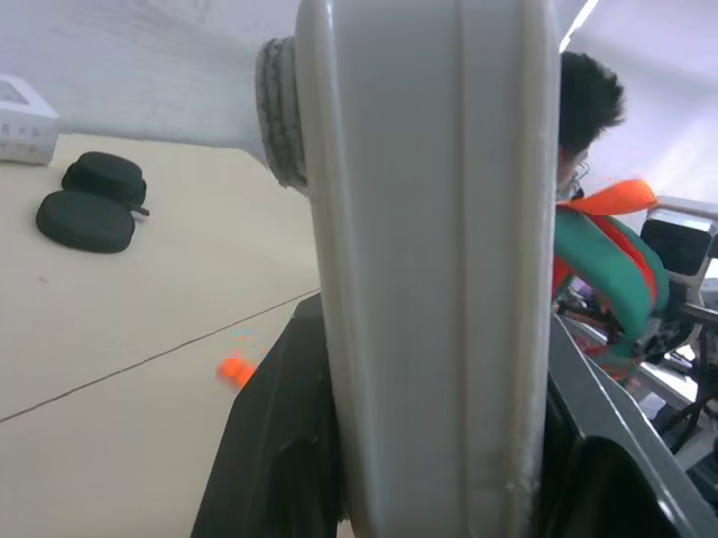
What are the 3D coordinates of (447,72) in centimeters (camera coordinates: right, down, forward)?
(1.1, -2.5, 5.6)

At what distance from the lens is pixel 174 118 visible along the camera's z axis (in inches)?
29.83

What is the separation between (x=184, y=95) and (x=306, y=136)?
0.796 meters

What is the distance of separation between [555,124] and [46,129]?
0.564m

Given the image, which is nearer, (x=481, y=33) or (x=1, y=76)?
(x=481, y=33)

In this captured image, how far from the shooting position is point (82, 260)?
0.388 metres

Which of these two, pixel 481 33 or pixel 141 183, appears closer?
pixel 481 33

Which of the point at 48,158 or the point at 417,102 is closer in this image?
the point at 417,102

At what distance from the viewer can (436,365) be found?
58 millimetres

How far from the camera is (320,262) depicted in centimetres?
6.1

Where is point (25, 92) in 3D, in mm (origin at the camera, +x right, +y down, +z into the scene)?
(-367, -196, 479)

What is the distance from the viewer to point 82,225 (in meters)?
0.399

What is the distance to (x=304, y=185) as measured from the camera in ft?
0.216

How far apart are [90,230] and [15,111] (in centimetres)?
16.9

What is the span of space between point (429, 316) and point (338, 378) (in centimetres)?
1.5

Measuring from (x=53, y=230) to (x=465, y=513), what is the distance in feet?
1.437

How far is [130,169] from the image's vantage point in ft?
1.622

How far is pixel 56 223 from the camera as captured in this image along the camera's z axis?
385 millimetres

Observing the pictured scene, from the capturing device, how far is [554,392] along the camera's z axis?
0.063 meters

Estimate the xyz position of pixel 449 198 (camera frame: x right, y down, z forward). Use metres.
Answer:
(0.012, -0.009, 0.057)
